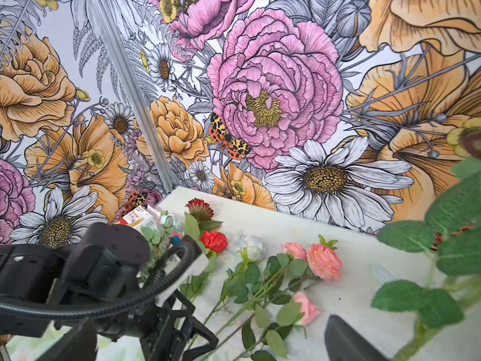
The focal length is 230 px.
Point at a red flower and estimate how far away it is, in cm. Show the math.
Pixel: (214, 240)
Edges: (203, 234), (226, 247)
Size in pixels = sqrt((226 - 203)**2 + (247 - 234)**2) = 26 px
True size ~ 7.1 cm
Distance from the camera = focal length * true size / size in pixels = 230 * 7.1 / 26 = 62.8 cm
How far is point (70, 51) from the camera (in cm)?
63.6
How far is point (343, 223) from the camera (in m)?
0.64
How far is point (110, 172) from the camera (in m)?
0.80
